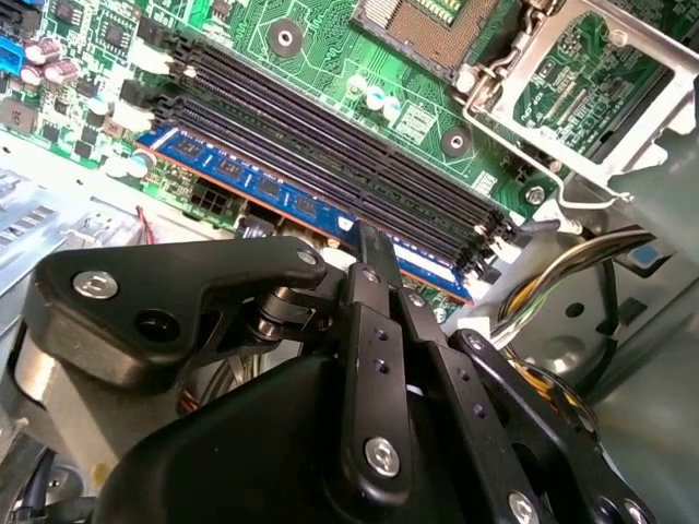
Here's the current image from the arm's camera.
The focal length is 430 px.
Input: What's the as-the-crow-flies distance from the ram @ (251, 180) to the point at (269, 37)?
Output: roughly 0.050 meters
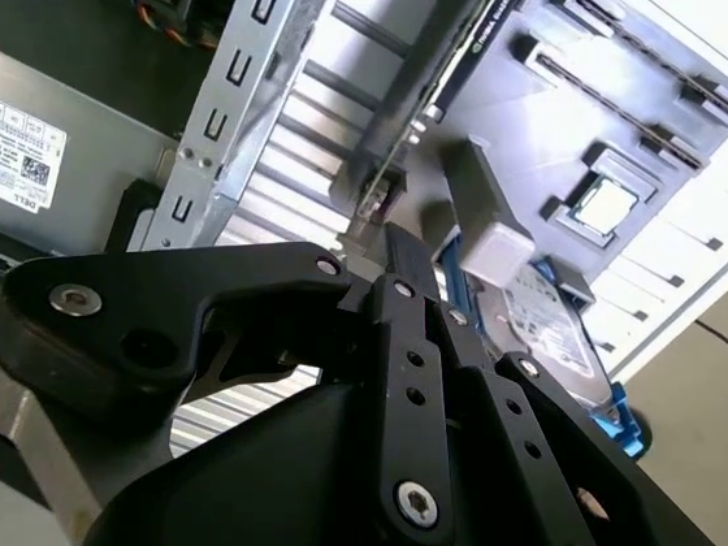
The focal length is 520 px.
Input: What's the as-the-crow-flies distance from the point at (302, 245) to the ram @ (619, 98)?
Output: roughly 0.295 meters
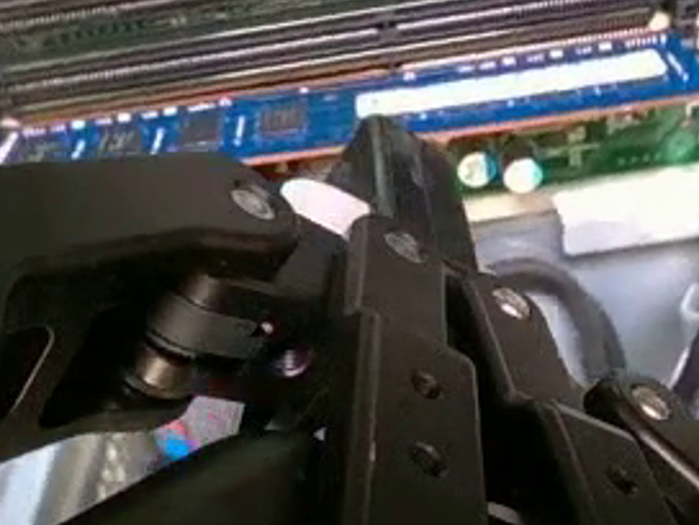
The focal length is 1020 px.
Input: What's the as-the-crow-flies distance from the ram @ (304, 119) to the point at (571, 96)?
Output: roughly 0.046 meters
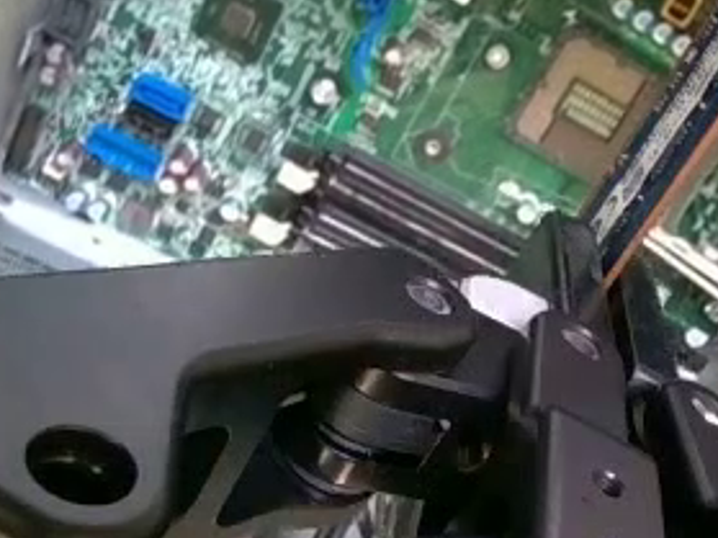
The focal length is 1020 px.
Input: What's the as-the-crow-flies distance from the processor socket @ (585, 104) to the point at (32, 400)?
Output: roughly 0.279 meters
